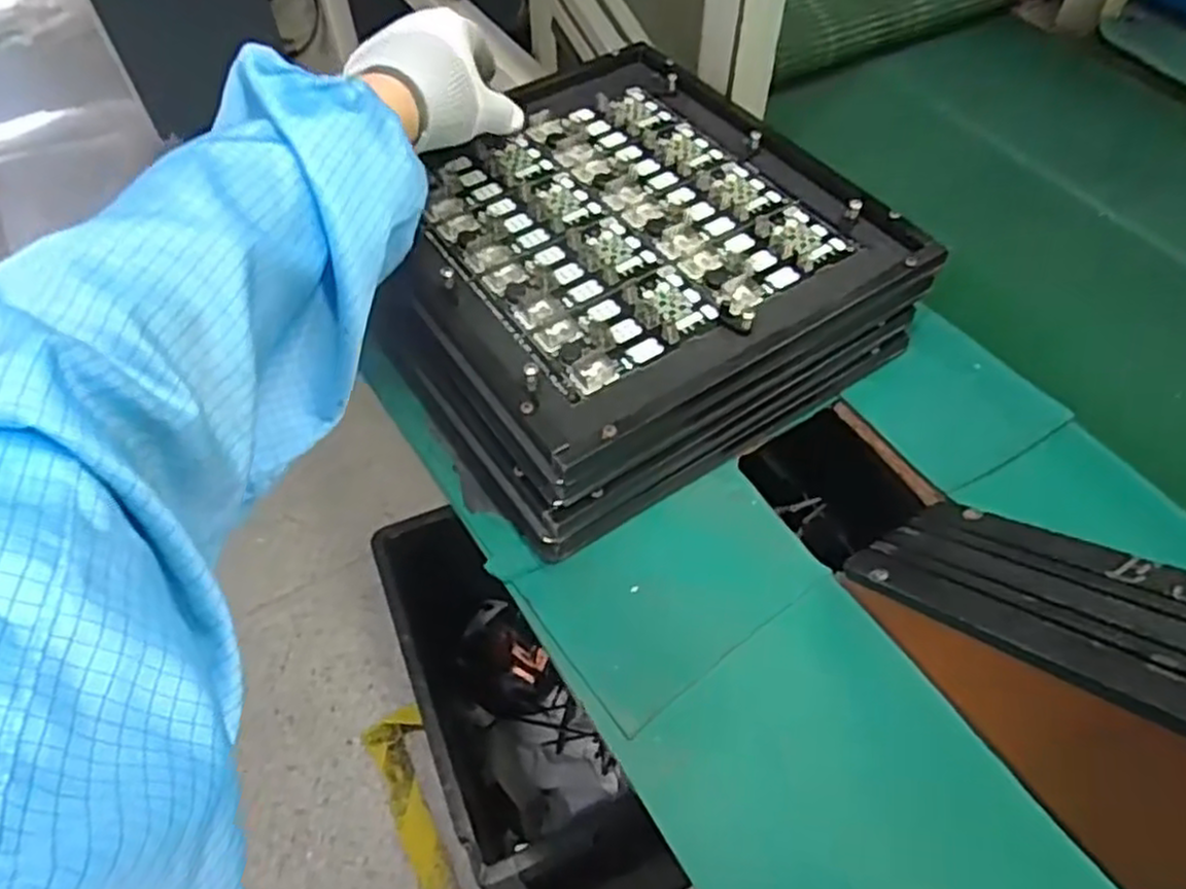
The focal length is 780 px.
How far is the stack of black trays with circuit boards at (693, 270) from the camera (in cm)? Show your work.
Opposite edges: (484, 504), (909, 218)
Real size: about 33.2 cm
Apparent size = sqrt((909 - 484)^2 + (504 - 218)^2) = 512 px
Distance = focal length * real size / apparent size = 780 * 33.2 / 512 = 50.6 cm
